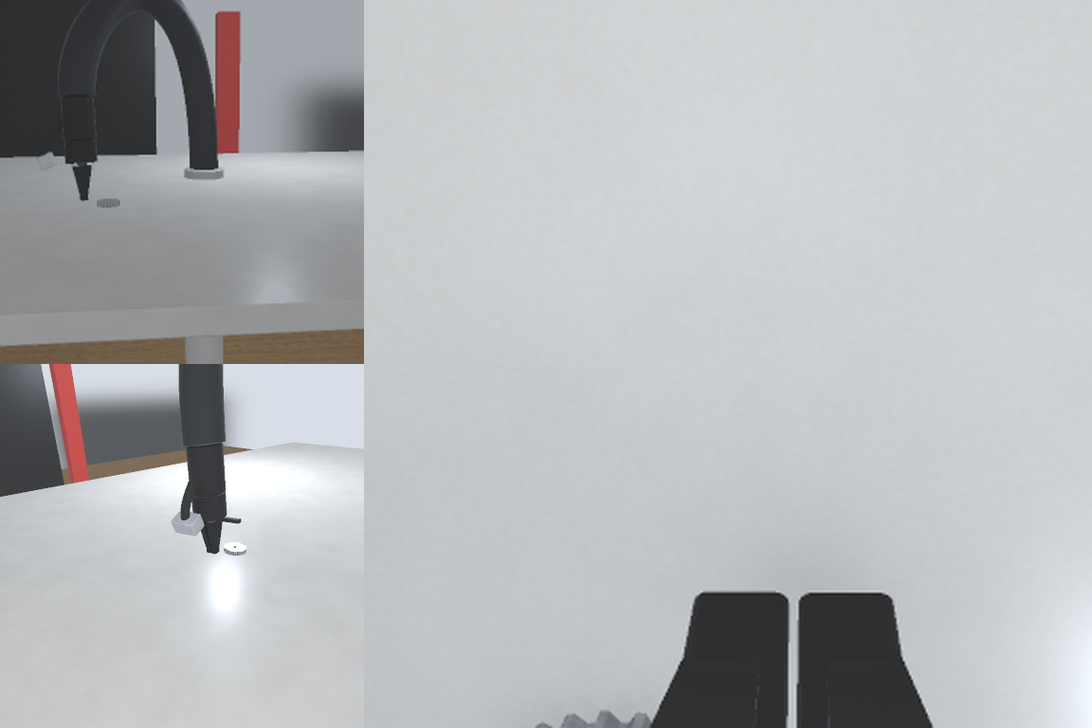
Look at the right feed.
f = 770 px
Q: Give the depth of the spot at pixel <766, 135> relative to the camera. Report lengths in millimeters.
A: 63 millimeters
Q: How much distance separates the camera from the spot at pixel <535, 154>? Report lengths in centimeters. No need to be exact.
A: 7 centimeters
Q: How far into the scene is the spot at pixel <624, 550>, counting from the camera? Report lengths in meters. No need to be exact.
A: 0.08 meters
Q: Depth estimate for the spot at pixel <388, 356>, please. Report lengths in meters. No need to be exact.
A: 0.08 meters
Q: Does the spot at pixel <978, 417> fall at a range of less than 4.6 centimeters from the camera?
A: No
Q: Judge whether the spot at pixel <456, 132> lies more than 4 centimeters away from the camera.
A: Yes
